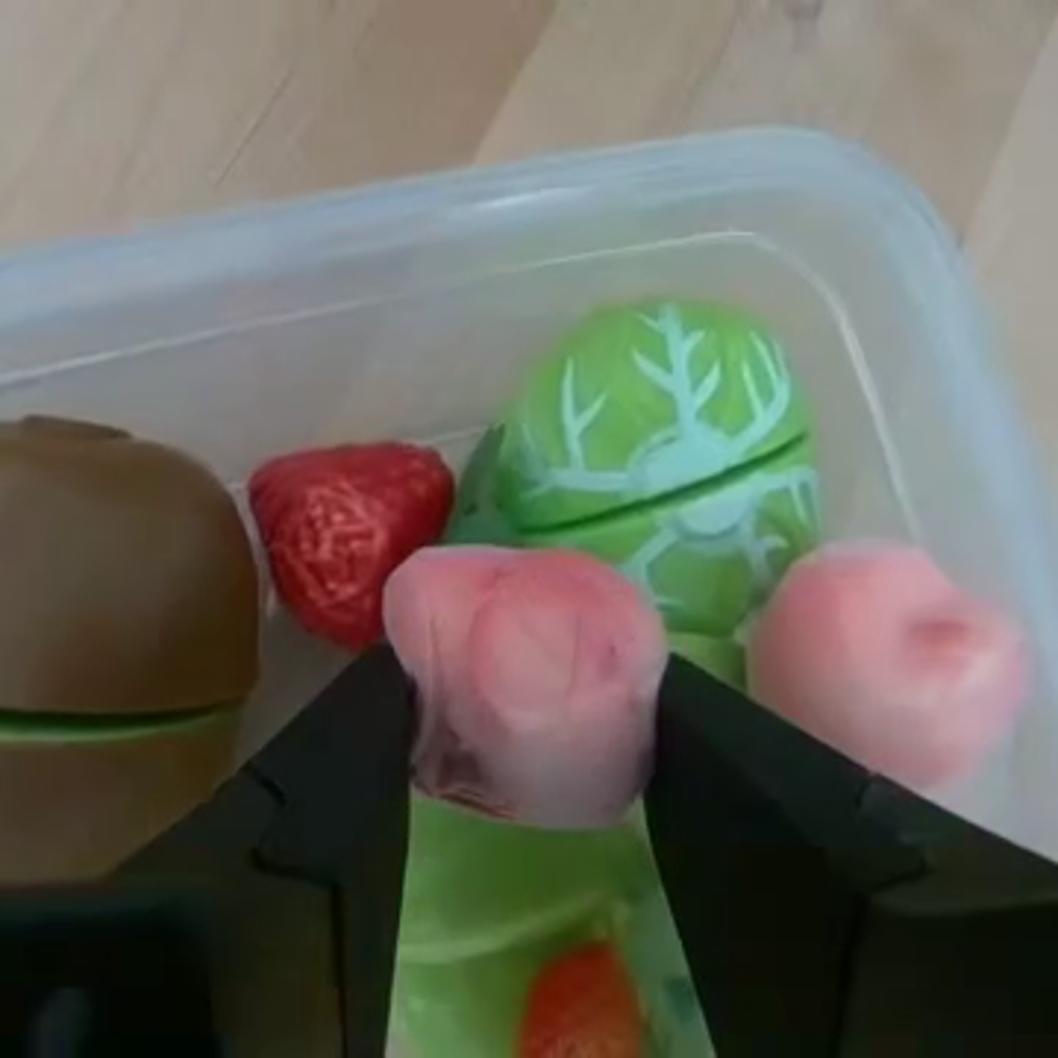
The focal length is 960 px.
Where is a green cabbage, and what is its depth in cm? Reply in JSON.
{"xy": [665, 456], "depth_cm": 12.5}
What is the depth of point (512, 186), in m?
0.174
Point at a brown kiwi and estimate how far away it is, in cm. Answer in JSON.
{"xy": [36, 636], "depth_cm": 10.6}
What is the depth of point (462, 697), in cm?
9.8
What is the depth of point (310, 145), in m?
0.172
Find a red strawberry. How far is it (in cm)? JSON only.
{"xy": [351, 530], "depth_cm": 12.6}
